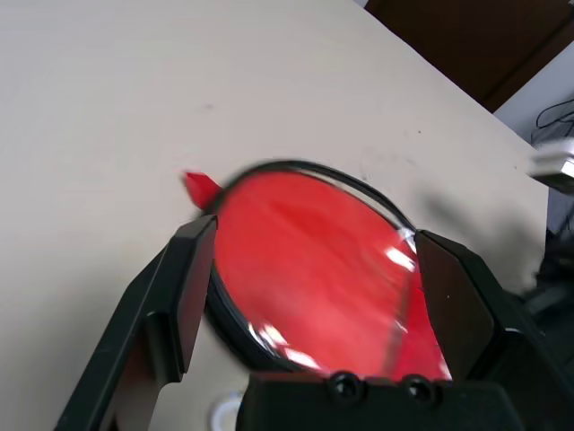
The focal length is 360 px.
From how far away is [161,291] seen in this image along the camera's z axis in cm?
8.2

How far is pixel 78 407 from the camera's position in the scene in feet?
0.189

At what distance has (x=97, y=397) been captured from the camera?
0.059 meters

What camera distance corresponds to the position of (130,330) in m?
0.072

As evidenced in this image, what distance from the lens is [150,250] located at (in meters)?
0.215

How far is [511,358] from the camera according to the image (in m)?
0.079

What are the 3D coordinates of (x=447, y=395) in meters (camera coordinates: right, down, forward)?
(0.027, 0.030, 0.059)

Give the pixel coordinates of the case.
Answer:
(314, 270)

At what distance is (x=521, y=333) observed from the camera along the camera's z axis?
3.01 inches

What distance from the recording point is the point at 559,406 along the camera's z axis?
68mm
